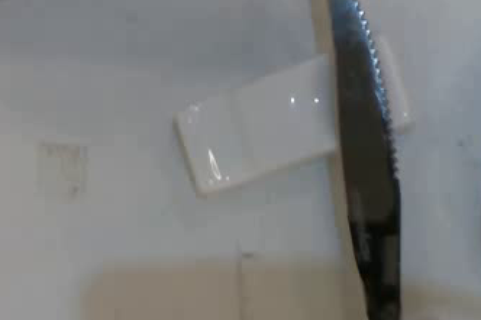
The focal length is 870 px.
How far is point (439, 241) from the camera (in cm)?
28.9
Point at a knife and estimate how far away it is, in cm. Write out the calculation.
Location: (364, 120)
Edge pixels: (351, 231), (399, 225)
Apparent span = sqrt((399 - 351)^2 + (231 - 225)^2) = 48 px
Physical span ≈ 1.5 cm
Distance from the camera = focal length * physical span / apparent span = 870 * 1.5 / 48 = 27.2 cm
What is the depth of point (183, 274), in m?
0.309
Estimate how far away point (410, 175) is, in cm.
29.1
